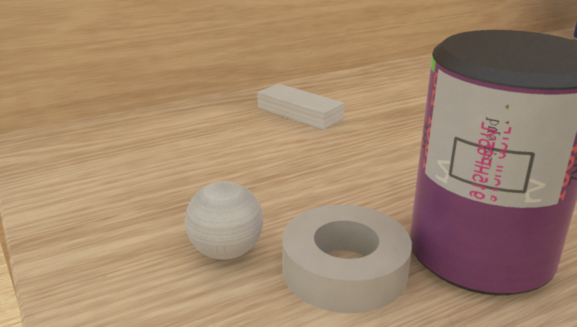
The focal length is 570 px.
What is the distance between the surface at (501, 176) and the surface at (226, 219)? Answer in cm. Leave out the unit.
12.5
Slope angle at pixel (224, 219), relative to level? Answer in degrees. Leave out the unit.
54
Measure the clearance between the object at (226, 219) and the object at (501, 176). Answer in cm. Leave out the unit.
7.7
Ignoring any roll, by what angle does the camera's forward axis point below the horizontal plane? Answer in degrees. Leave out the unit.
28
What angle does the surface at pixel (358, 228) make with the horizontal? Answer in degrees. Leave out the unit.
90
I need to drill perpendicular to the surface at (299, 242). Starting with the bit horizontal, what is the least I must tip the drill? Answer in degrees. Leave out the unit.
90
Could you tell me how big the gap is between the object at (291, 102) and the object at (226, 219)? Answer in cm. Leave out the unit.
14.4
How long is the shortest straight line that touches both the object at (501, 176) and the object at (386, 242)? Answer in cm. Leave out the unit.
0.6
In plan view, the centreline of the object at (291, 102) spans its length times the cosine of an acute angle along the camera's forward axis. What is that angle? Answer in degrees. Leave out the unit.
50
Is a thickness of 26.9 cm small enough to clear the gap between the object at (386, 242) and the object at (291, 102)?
no
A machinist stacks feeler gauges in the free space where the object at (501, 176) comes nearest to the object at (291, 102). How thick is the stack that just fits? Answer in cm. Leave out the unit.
13.4
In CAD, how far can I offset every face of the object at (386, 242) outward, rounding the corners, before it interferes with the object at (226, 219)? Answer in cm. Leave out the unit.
1.2
